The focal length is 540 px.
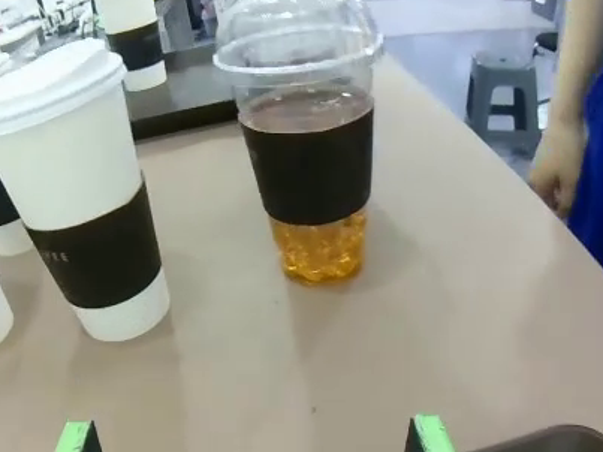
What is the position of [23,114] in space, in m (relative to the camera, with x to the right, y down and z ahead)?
(-0.126, -0.054, 0.223)

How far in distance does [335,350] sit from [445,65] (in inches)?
138.19

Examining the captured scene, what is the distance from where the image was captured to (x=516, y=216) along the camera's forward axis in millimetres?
385

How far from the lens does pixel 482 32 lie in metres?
4.291

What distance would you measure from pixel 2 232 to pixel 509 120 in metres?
2.462

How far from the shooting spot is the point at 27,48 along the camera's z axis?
7.561ft

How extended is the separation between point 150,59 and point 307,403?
597mm

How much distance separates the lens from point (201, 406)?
27.0 cm

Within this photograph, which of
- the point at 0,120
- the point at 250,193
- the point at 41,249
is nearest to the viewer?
the point at 0,120

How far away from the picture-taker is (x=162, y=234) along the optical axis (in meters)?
0.419

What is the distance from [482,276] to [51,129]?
264mm

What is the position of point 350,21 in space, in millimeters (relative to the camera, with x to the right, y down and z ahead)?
(25, -102, 257)

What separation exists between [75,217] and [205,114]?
13.73 inches

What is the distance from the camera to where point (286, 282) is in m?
0.350

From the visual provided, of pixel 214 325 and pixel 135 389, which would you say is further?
pixel 214 325

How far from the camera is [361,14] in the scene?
26.1cm

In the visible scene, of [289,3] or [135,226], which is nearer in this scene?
[289,3]

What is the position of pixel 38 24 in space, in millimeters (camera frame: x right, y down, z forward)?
(-1215, -981, 2240)

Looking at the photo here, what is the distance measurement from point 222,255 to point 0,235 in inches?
7.87

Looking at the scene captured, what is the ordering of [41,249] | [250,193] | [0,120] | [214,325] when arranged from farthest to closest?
[250,193] → [214,325] → [41,249] → [0,120]

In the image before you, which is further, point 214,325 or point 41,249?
point 214,325

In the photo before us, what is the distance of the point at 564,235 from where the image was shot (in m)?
0.360

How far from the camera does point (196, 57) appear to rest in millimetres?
808
